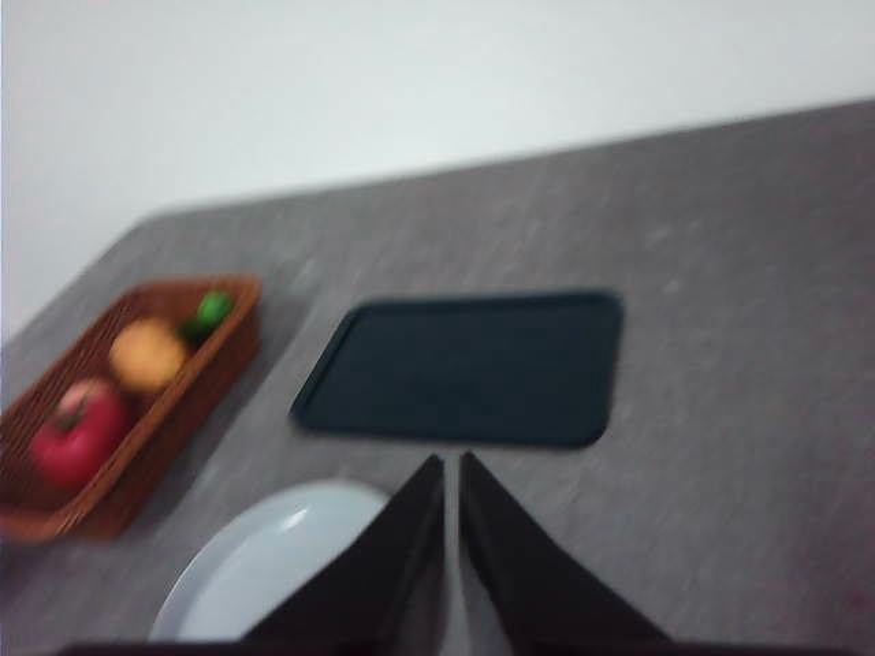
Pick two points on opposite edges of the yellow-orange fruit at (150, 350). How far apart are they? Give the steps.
Physical size ~ 7.1 cm
Opposite edges: (119, 382), (174, 328)
Size in pixels = sqrt((174 - 119)**2 + (382 - 328)**2) = 77 px
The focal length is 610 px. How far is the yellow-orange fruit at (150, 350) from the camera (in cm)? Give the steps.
Distance from the camera = focal length * physical size / size in pixels = 610 * 7.1 / 77 = 56.2 cm
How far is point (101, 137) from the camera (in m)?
0.911
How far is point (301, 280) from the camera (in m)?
0.703
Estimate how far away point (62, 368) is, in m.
0.607
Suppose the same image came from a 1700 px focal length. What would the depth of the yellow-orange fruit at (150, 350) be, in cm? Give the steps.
Distance from the camera = focal length * physical size / size in pixels = 1700 * 7.1 / 77 = 156.8 cm
